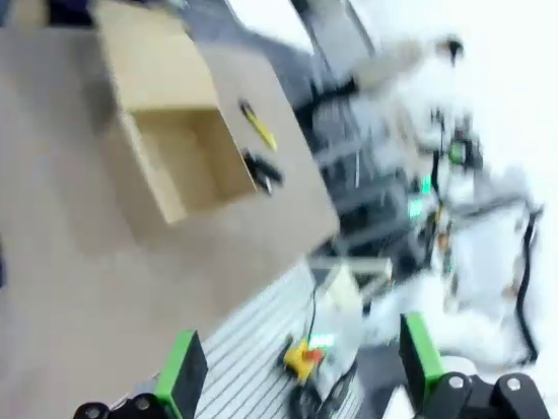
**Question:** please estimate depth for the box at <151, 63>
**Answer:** approximately 55.6 centimetres

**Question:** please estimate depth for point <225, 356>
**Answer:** approximately 77.1 centimetres

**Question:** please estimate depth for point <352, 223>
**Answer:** approximately 295.4 centimetres

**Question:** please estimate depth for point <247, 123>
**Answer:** approximately 90.1 centimetres

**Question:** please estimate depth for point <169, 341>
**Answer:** approximately 52.7 centimetres

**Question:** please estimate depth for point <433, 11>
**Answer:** approximately 343.0 centimetres

